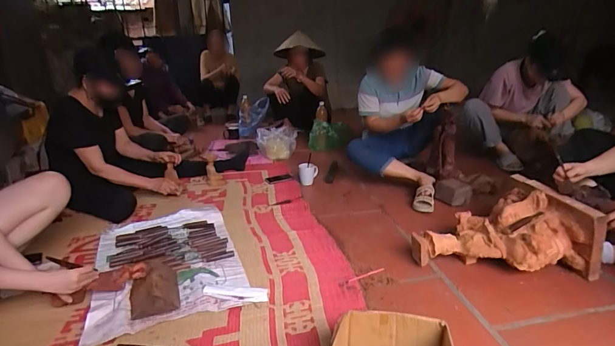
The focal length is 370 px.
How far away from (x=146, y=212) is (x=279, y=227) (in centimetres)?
61.0

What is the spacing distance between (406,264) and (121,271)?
2.958ft

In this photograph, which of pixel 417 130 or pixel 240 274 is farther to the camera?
pixel 417 130

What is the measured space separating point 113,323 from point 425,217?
121.3cm

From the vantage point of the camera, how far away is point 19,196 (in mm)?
1091

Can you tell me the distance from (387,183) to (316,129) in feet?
2.50

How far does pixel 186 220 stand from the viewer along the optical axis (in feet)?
4.87

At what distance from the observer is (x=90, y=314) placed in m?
1.02

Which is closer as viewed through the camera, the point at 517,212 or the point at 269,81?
the point at 517,212

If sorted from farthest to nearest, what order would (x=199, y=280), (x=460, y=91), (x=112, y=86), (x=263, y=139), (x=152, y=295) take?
(x=263, y=139) > (x=460, y=91) > (x=112, y=86) > (x=199, y=280) > (x=152, y=295)

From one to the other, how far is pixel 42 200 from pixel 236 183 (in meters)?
0.93

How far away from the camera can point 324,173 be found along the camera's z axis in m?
1.98

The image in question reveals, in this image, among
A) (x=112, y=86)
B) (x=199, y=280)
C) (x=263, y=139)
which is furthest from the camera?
(x=263, y=139)

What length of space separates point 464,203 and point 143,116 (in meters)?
1.84

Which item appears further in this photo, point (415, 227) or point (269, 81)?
point (269, 81)

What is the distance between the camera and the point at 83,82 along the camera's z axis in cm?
146.8

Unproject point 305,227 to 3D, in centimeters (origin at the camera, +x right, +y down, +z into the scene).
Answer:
(-0.6, 21.5, 146.4)

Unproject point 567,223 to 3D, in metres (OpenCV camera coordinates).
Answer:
(0.778, 0.152, 1.107)

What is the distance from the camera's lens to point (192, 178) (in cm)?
194.3

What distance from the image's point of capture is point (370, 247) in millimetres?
1380

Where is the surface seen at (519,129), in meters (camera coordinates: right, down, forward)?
(1.121, -0.230, 1.956)

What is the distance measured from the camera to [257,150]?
228.7 centimetres

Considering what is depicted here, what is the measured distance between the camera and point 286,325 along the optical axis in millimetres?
991
